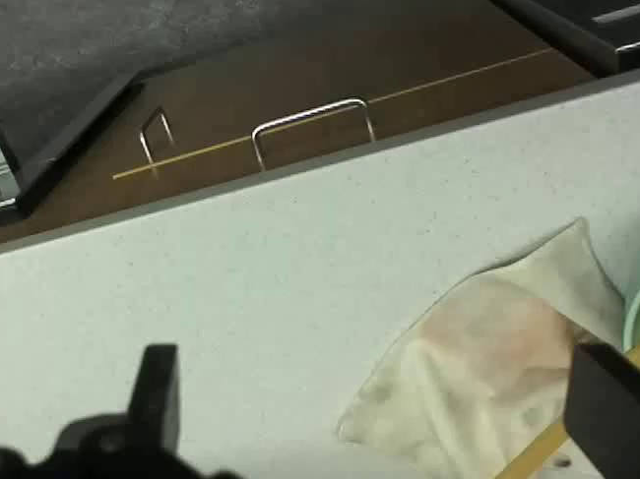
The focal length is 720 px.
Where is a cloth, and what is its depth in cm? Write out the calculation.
Location: (461, 393)
Edge pixels: (411, 460), (588, 239)
Size in the image = sqrt((588 - 411)^2 + (460 - 239)^2) = 283 px
Physical size ≈ 24.9 cm
Depth = focal length * physical size / size in the image = 720 * 24.9 / 283 = 63.3 cm
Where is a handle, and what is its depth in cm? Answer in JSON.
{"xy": [339, 105], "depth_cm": 68.4}
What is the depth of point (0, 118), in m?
1.605
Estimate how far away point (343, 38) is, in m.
1.065
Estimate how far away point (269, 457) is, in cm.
69.5
